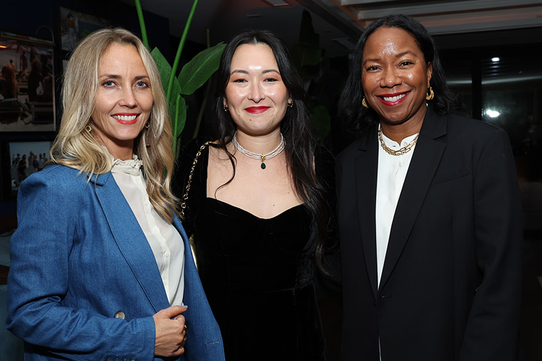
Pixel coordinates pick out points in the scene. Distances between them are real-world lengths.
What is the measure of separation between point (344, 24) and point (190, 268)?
4.72 m

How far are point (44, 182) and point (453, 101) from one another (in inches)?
51.6

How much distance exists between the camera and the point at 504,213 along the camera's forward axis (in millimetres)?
1440

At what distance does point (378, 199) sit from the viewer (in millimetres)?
1688

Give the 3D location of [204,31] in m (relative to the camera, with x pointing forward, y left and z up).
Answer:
(6.47, 0.86, 1.92)

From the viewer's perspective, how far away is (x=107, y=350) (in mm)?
1207

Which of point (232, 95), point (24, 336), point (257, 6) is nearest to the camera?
point (24, 336)

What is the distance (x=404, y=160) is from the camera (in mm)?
1695

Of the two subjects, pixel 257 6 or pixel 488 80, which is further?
pixel 488 80

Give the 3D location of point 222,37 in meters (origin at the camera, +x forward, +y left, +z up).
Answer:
(6.85, 0.66, 1.96)

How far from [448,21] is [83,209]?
19.6 ft

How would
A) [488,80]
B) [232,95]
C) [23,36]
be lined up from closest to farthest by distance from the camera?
[232,95]
[23,36]
[488,80]

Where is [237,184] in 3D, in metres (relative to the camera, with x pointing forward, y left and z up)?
(1.82, 0.12, -0.01)

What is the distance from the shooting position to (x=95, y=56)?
1302 millimetres

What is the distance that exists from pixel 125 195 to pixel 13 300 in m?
0.37

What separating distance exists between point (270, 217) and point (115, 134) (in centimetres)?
63

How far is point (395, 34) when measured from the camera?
5.37 ft

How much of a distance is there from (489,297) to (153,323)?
3.13 ft

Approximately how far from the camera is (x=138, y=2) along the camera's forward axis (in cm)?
232

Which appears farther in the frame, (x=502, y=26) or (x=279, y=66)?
(x=502, y=26)

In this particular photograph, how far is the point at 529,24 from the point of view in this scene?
5881 millimetres

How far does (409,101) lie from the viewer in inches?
64.4

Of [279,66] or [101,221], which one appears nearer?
[101,221]
